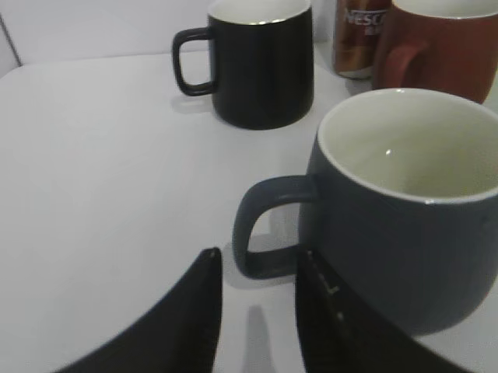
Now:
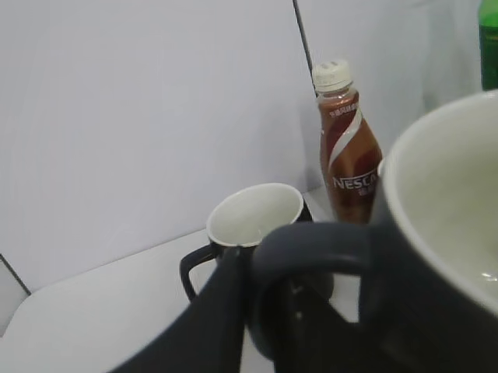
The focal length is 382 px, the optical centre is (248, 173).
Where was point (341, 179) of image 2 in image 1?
[352, 12]
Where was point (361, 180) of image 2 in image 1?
[371, 17]
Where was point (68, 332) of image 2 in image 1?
[52, 97]
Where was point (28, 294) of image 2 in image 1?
[19, 64]
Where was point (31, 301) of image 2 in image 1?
[21, 71]
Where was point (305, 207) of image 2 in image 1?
[309, 11]
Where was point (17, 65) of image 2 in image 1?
out of view
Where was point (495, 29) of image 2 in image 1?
out of view
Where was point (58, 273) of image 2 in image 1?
[51, 53]
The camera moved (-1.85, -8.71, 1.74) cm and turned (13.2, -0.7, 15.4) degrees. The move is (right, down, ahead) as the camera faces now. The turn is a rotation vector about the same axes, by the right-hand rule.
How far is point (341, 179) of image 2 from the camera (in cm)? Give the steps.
In image 1: (352, 12)
Lens distortion: small
Without the rotation = (352, 12) rotated by (-13.2, 0.7, -15.4) degrees = (317, 86)
Disparity in y = 86 − 179 = -93 px
Pixels from centre = 86 − 173 = -87 px
Depth = (focal length × move down − pixels from centre × move ahead) ÷ disparity = (382 × (-8.71) − (-87) × 1.74) ÷ (-93) = (-3327.22 − (-151.38)) ÷ (-93) = -3175.84 ÷ (-93) = 34.1 cm
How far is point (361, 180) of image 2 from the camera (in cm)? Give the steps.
In image 1: (371, 17)
Lens distortion: small
Without the rotation = (371, 17) rotated by (-13.2, 0.7, -15.4) degrees = (336, 86)
Disparity in y = 86 − 180 = -94 px
Pixels from centre = 86 − 173 = -87 px
Depth = (focal length × move down − pixels from centre × move ahead) ÷ disparity = (382 × (-8.71) − (-87) × 1.74) ÷ (-94) = (-3327.22 − (-151.38)) ÷ (-94) = -3175.84 ÷ (-94) = 33.8 cm
